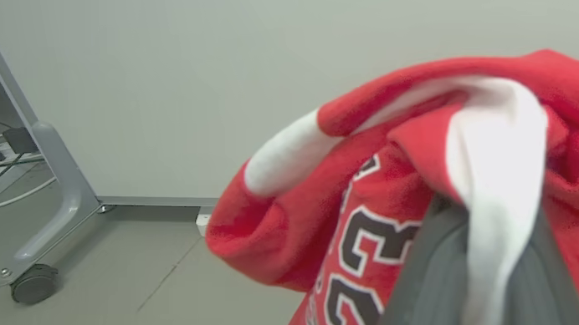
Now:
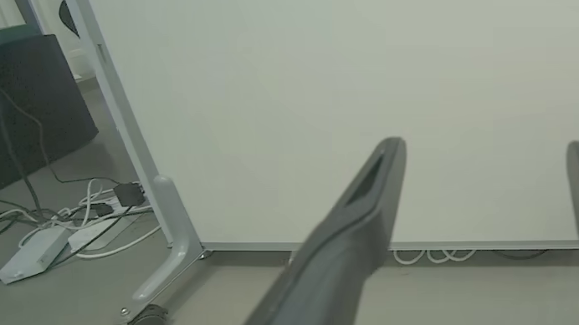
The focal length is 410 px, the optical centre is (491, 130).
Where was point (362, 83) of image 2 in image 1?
[264, 22]
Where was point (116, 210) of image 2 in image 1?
[7, 158]
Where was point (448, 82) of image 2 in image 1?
[365, 26]
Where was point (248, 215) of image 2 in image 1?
[145, 168]
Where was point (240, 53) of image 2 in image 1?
out of view
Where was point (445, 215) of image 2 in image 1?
hidden
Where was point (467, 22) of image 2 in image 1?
out of view
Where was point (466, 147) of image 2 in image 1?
hidden
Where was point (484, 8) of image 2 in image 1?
out of view
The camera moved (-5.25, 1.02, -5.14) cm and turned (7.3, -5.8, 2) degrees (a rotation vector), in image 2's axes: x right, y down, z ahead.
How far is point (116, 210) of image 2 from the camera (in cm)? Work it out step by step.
In image 1: (7, 158)
Lens distortion: too large to triangulate
Depth by eye ≈ 109.1 cm
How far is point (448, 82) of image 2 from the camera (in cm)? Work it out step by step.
In image 1: (365, 26)
Lens distortion: small
With the camera's turn undone = (365, 26) rotated by (-7.3, 5.8, -2) degrees = (409, 86)
Parallax in x = 409 − 448 = -39 px
Pixels from centre = 409 − 491 = -82 px
Depth = (focal length × move right − pixels from centre × move ahead) / parallax = (410 × (-5.25) − (-82) × (-5.14)) / (-39) = (-2152.5 − 421.48) / (-39) = -2573.98 / (-39) = 66.0 cm
